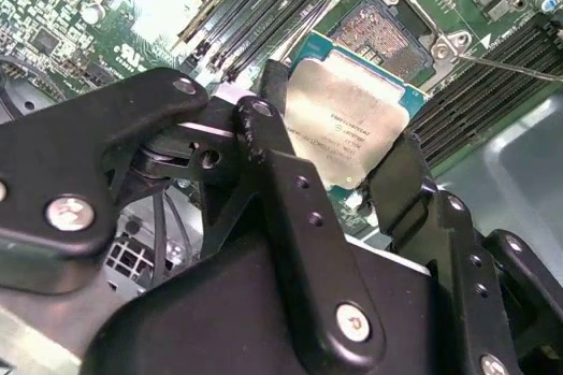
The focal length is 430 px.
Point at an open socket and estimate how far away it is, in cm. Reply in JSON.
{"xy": [390, 29], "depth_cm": 22.4}
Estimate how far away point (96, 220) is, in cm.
6.1
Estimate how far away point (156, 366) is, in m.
0.051
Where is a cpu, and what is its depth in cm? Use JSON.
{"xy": [351, 126], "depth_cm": 14.3}
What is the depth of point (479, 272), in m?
0.090
